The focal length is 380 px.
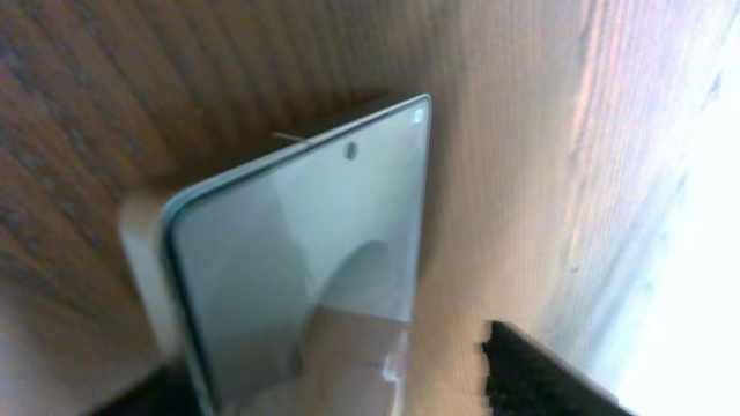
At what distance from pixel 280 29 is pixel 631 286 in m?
0.565

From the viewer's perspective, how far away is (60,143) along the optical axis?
6.1cm

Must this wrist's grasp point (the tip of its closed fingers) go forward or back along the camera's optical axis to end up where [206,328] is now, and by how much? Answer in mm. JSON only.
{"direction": "back", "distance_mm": 23}

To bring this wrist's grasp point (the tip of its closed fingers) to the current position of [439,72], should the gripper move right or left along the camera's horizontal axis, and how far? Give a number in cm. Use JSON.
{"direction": "right", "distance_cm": 2.1}

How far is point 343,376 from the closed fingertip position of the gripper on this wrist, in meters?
0.041

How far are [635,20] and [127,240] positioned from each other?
0.234 metres

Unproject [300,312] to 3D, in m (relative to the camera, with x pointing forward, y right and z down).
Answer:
(0.096, -0.019, 0.027)

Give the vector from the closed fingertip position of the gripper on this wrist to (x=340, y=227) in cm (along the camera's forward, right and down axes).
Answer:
(0.2, -0.7, -2.9)

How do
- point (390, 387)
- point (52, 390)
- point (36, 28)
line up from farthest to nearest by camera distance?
point (390, 387)
point (52, 390)
point (36, 28)

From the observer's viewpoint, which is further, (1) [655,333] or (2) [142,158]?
(1) [655,333]

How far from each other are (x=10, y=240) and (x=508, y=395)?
99 mm

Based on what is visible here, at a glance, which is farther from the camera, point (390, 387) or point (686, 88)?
point (686, 88)

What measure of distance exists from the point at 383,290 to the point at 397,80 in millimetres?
68

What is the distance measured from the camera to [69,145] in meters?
0.062

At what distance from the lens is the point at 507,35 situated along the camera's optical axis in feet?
0.411

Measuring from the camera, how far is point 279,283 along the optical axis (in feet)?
0.282

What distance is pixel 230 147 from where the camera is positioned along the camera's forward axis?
3.14 inches

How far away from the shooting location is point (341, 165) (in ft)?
0.296

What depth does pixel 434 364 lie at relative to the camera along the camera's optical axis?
18.6cm

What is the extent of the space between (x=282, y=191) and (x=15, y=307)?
5.1 centimetres

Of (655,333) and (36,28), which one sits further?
(655,333)

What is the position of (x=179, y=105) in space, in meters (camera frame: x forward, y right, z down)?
(0.070, -0.036, -0.019)

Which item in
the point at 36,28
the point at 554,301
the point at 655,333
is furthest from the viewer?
the point at 655,333

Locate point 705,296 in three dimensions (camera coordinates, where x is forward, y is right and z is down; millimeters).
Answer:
(605, 542, 143)

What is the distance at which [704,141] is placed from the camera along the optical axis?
42.8 cm

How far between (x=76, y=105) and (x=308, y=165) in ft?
0.135

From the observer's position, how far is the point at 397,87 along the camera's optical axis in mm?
103
